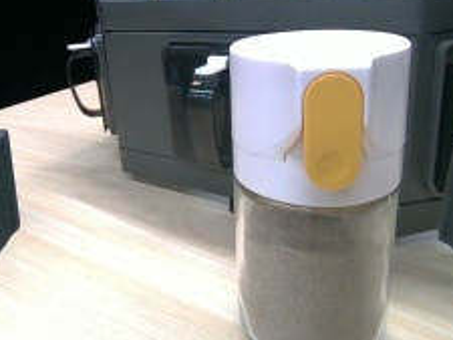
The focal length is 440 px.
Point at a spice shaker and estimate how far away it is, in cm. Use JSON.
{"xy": [317, 79], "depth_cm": 11.3}
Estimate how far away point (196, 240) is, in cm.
25.8
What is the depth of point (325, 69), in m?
0.11
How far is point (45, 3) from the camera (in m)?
1.55
